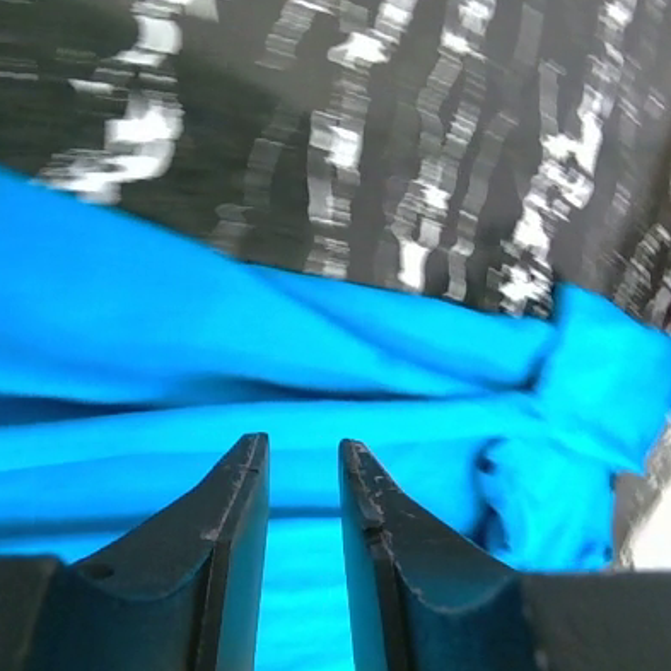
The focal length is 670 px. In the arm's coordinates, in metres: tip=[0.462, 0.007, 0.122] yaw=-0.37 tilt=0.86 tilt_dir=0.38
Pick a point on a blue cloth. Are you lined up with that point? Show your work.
Blue cloth: at (7, 366)
Where the gripper would land if it went straight down: (111, 347)
Offset right in the picture ~ -0.035 m
Offset up in the picture ~ 0.002 m
Picture right, in the arm's axes = (cos(yaw), sin(yaw)) = (cos(-0.37), sin(-0.37)) = (0.932, -0.362)
Picture up, in the arm's axes = (-sin(yaw), cos(yaw)) = (0.362, 0.932)
Move = offset right * picture right + offset up * picture up = -0.035 * (0.932, -0.362) + 0.002 * (0.362, 0.932) = (-0.032, 0.015) m
New position = tip + move = (0.462, 0.007) + (-0.032, 0.015) = (0.430, 0.022) m
Length of the move = sqrt((-0.032)**2 + 0.015**2) = 0.035 m
Lined up (within 0.02 m)? 0.035 >= 0.02, so no
